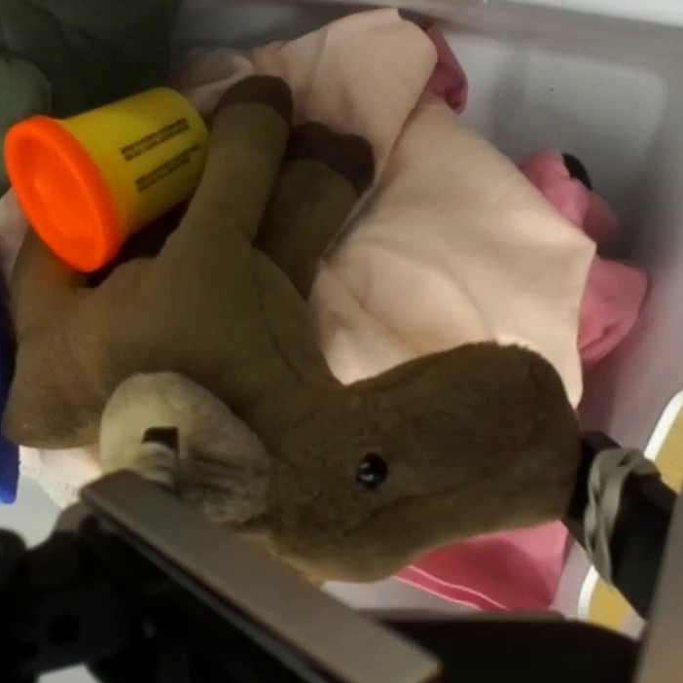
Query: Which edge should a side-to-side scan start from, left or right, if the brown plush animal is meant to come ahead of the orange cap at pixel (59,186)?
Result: right
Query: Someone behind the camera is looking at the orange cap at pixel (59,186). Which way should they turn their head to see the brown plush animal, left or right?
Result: right
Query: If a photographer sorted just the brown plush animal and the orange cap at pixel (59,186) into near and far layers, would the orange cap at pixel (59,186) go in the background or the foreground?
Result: the background
